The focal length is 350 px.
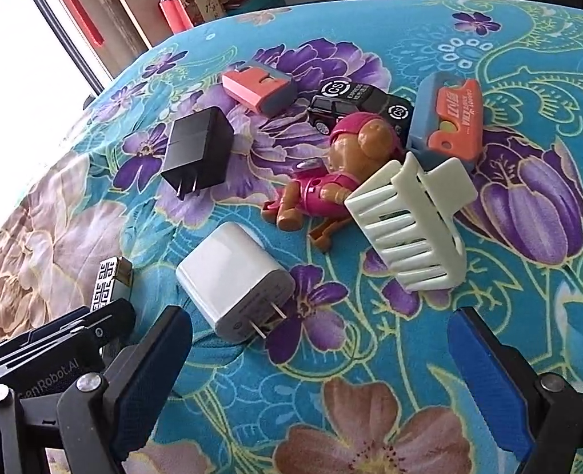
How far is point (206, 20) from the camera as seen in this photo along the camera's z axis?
3.779 ft

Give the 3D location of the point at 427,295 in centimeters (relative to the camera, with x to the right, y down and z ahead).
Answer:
(5.9, 2.6, 14.3)

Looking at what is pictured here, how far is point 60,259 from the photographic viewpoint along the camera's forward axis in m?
0.24

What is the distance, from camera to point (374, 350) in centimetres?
13.7

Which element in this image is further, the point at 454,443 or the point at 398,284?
the point at 398,284

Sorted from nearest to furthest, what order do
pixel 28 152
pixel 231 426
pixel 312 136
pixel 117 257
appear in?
pixel 231 426 → pixel 117 257 → pixel 312 136 → pixel 28 152

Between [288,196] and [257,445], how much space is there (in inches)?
4.54

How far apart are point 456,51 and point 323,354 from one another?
0.775 ft

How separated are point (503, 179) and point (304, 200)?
0.353 feet

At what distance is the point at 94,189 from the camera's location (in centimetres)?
27.5

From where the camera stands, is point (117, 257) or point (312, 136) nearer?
point (117, 257)

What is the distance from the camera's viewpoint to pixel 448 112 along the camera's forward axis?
168 mm

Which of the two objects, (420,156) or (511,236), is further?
(420,156)

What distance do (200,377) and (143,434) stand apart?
84 millimetres

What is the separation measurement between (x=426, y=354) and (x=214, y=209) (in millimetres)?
147

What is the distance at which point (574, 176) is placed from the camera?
0.473ft

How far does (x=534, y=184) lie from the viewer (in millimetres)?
152

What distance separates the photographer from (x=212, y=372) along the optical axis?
0.508ft

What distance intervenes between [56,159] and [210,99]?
19.5 centimetres

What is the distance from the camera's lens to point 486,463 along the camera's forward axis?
95mm

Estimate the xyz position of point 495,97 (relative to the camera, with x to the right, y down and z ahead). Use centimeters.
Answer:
(13.4, -9.1, 18.9)

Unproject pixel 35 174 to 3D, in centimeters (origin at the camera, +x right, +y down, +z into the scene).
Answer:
(-32.4, -7.1, 34.9)

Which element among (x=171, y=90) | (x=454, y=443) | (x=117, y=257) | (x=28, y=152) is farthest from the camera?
(x=28, y=152)
